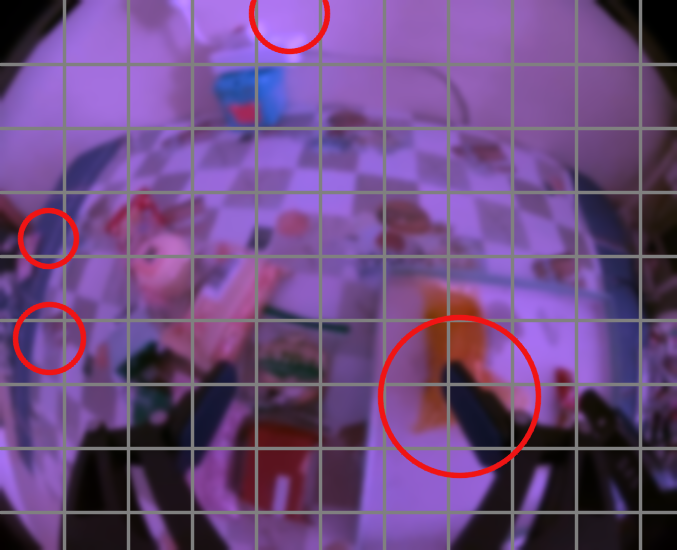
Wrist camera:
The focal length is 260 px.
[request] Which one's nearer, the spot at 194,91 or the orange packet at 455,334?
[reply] The orange packet at 455,334
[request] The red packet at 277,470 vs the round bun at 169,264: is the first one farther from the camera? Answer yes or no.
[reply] No
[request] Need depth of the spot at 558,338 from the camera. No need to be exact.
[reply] 19 centimetres
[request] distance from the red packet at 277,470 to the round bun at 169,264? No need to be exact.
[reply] 17 centimetres
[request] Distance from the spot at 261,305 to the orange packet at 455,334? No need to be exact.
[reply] 14 centimetres
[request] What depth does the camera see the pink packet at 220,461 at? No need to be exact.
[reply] 13 centimetres
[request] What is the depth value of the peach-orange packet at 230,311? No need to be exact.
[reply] 17 centimetres
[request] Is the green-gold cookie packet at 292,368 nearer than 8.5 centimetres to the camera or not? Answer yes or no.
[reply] No
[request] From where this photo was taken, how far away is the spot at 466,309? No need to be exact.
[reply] 16 centimetres
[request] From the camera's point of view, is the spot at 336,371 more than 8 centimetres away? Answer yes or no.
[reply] Yes
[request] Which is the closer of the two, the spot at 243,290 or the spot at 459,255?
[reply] The spot at 243,290
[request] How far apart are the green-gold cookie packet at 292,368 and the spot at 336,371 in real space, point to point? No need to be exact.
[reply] 4 centimetres
